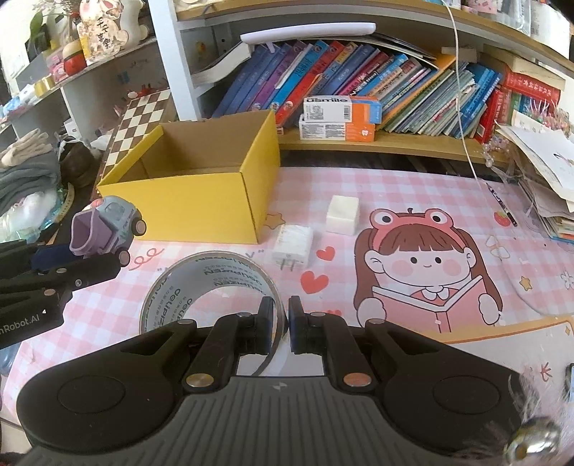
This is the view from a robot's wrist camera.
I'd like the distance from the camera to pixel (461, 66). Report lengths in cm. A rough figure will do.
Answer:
Looks like 35 cm.
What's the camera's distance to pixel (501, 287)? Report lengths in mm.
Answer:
It's about 263 mm away.
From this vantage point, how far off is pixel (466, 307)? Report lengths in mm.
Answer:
Maybe 257 mm.
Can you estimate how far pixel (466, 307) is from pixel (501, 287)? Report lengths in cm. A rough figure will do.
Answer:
My estimate is 7 cm.
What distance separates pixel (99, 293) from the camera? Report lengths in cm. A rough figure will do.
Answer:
The camera is 33 cm from pixel (99, 293).
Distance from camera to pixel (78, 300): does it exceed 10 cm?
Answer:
yep
